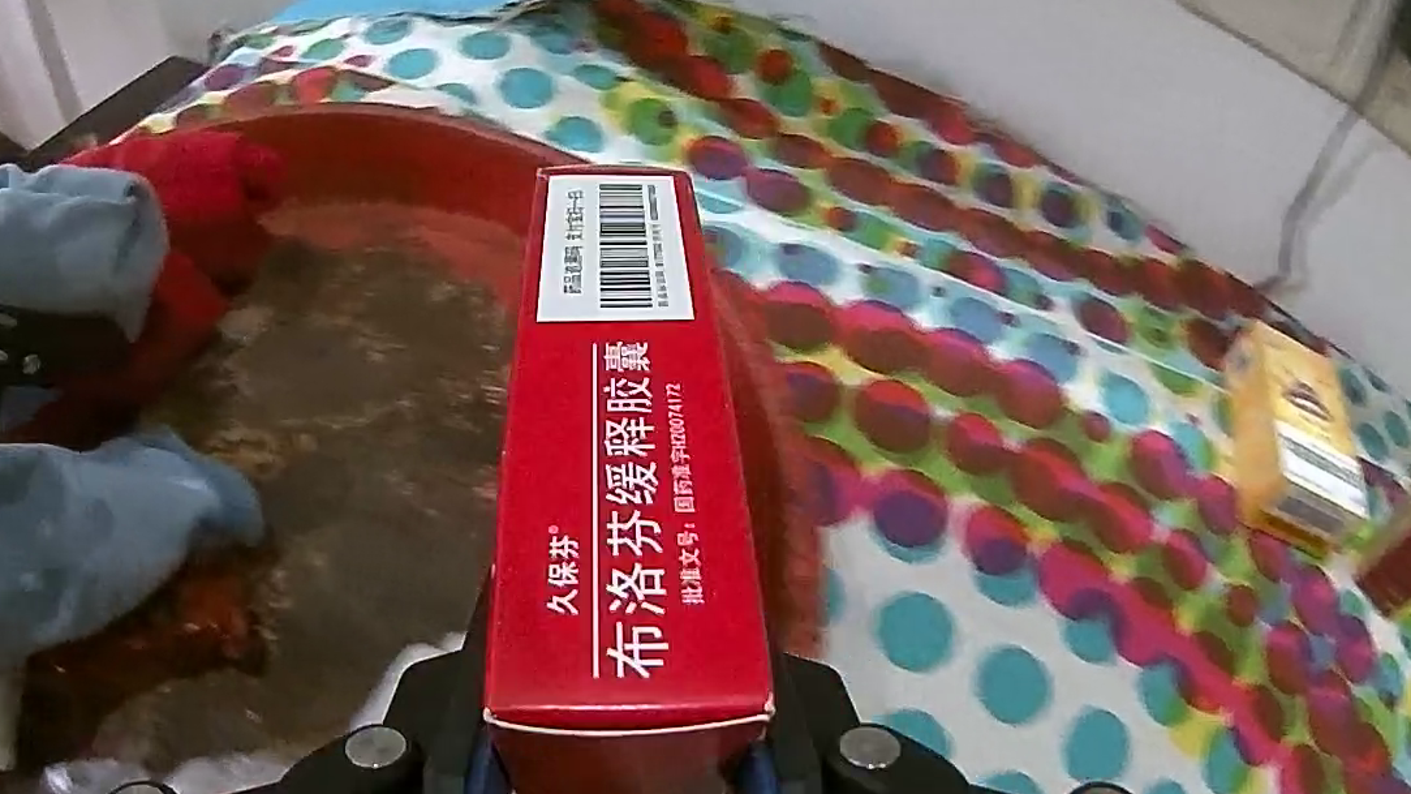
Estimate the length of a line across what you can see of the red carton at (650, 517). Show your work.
Physical span ~ 2.9 cm
Edges: (499, 517), (748, 517)
Apparent span = 748 - 499 = 249 px
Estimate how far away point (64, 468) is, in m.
0.163
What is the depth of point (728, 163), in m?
0.330
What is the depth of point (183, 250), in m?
0.227
